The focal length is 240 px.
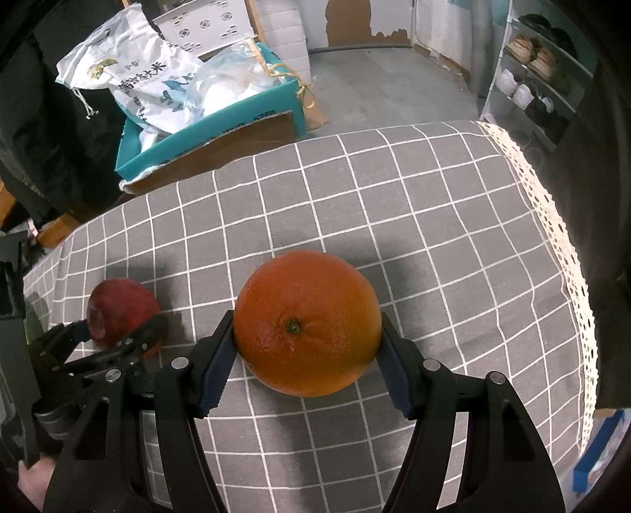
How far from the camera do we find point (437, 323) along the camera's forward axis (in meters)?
0.157

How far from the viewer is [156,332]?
0.153 metres

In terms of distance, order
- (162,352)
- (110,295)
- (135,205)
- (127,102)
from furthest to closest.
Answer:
1. (127,102)
2. (135,205)
3. (162,352)
4. (110,295)

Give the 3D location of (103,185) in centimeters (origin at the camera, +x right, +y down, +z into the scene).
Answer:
(-64.1, -22.3, 54.7)

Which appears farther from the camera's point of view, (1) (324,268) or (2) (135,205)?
(2) (135,205)

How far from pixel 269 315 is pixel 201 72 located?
430 mm

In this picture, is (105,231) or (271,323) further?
(105,231)

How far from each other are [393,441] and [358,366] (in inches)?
4.10

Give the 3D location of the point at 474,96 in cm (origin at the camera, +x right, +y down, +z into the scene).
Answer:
(84.5, -79.6, 79.7)

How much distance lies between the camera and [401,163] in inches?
7.55

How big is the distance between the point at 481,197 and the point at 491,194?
0.012m

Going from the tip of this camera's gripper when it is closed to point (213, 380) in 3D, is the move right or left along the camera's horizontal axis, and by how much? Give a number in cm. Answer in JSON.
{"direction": "left", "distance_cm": 3.4}

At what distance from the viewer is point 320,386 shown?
0.291 feet

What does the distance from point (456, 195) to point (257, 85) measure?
34.9cm

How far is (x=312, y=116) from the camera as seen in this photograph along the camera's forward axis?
1.382 ft

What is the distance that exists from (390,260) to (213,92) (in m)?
0.400

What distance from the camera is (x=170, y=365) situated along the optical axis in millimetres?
70

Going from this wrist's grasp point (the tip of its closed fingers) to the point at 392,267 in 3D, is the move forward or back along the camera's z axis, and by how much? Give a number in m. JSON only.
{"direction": "forward", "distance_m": 0.051}

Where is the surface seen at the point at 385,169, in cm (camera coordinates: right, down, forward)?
(6.9, -7.5, 19.4)

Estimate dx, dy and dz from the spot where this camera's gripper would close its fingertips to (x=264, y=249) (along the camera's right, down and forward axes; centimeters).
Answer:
(-3.5, -4.1, 7.0)

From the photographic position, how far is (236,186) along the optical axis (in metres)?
0.208

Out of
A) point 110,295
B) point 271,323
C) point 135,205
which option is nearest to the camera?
point 271,323

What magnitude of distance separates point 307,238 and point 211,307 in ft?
0.325

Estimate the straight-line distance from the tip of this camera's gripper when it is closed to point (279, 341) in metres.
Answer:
0.044

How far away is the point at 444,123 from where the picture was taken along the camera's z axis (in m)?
0.195

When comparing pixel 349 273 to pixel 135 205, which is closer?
pixel 349 273

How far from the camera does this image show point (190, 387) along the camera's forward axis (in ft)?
0.218
